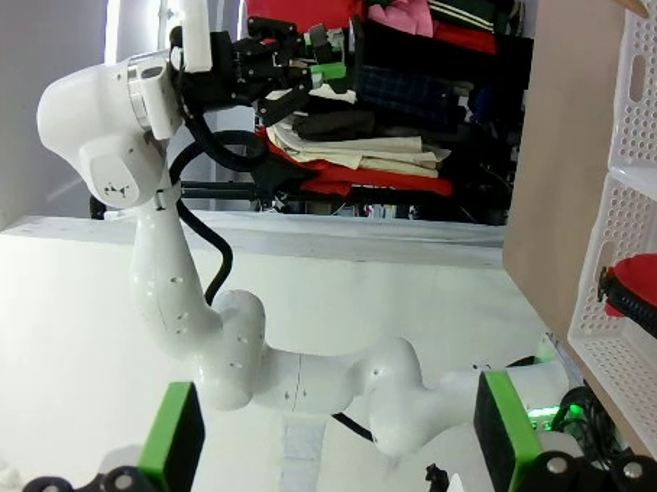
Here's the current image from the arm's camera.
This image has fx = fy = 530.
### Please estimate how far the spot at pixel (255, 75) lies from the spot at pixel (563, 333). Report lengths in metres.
~0.57 m

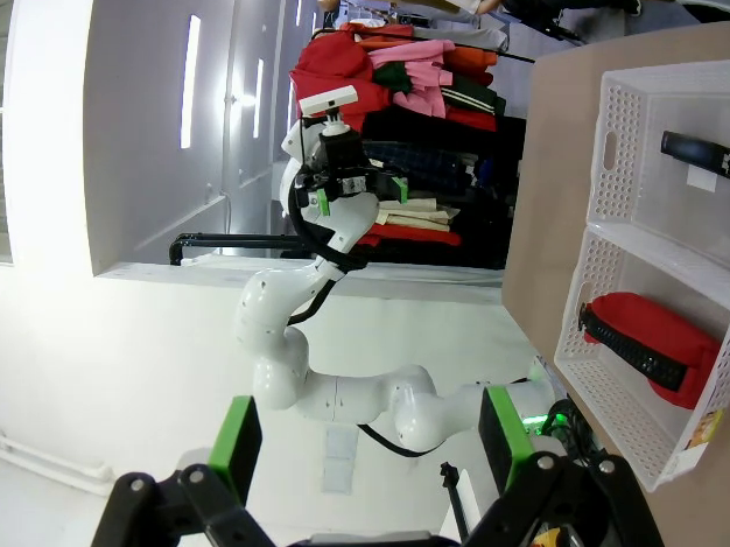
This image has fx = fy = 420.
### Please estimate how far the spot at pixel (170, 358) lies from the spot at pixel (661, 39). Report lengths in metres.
~2.27 m

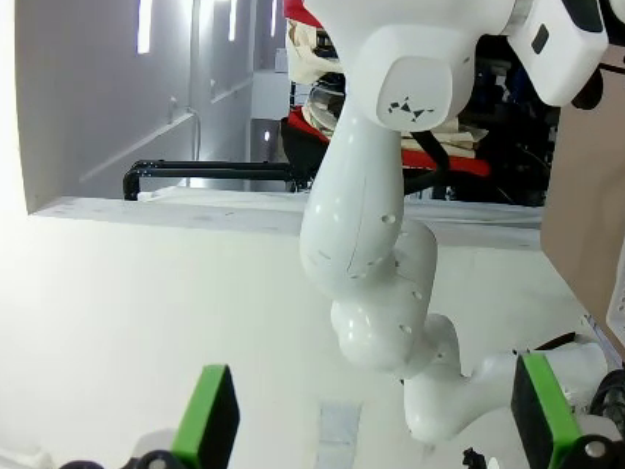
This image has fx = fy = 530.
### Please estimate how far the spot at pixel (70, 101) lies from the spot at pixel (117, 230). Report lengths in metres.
~0.77 m

